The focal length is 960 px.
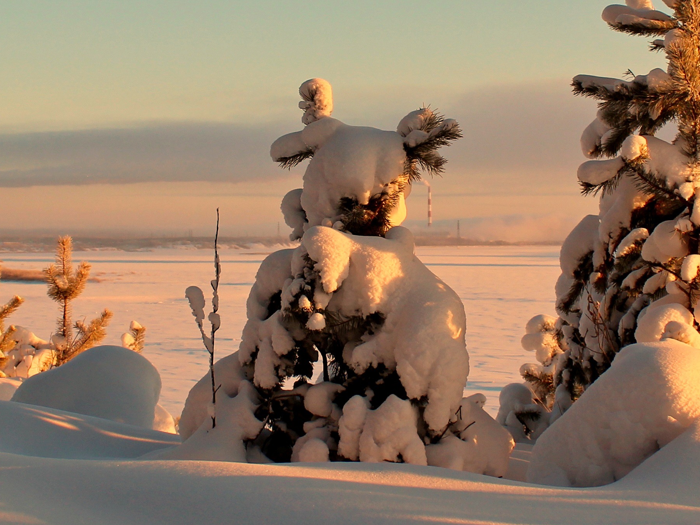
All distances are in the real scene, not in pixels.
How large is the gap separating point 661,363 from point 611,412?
439mm

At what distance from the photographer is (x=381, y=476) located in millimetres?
4925

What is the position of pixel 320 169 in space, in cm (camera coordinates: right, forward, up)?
(-23, 764, 76)

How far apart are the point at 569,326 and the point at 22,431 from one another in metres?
5.13

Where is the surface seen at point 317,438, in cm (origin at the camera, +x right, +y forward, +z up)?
(-23, 753, -131)

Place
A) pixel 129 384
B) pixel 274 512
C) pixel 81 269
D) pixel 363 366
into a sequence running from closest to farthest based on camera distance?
1. pixel 274 512
2. pixel 363 366
3. pixel 129 384
4. pixel 81 269

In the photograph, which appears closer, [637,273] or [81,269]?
[637,273]

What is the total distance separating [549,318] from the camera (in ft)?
51.2

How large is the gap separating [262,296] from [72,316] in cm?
2860

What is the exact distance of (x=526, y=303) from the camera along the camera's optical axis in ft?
125

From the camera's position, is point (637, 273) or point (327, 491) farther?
point (637, 273)

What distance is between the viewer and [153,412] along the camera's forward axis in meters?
11.9

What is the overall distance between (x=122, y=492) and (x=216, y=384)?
3.84 metres

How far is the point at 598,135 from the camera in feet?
29.3

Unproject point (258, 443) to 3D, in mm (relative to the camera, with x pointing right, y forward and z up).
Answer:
(-703, 7802, -1385)

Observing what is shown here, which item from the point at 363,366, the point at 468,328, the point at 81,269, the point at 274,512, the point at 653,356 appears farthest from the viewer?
the point at 468,328

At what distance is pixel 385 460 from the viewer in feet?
23.7

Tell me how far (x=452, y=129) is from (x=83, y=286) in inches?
861

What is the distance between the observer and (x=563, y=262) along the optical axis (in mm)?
10162

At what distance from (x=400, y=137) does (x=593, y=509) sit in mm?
3886

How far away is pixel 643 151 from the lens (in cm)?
781

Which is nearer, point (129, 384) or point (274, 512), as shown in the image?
point (274, 512)

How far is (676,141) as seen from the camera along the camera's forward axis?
27.3ft
